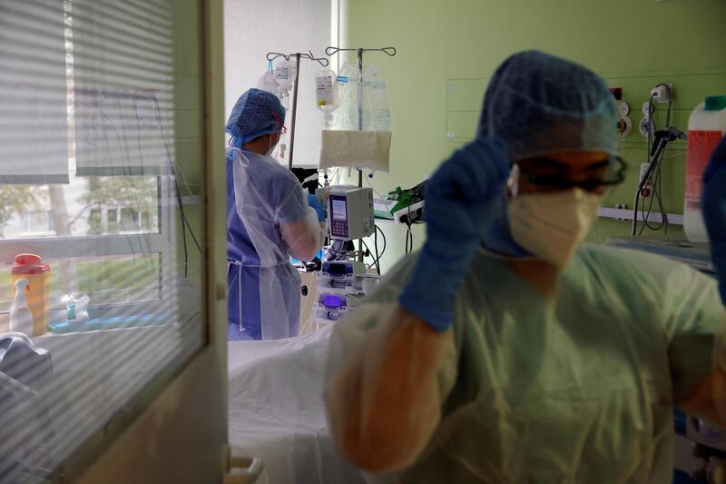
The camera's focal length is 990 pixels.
1. How wide must the gripper open to fit around the blue surgical cap located at x=547, y=107? Give it in metres. A rough figure will do.
0.2 meters
2. Where along the depth axis is the dark sunglasses on head located at x=584, y=183, counting from the camera? Give it in metres. A rough figure will do.
1.3 meters
3. camera to the blue surgical cap located at x=547, y=107 distance pls
Give it in metres. A rough figure will do.
1.3 meters
4. Tell me if the white face mask located at x=553, y=222 is wider than 0.06 meters.
Yes
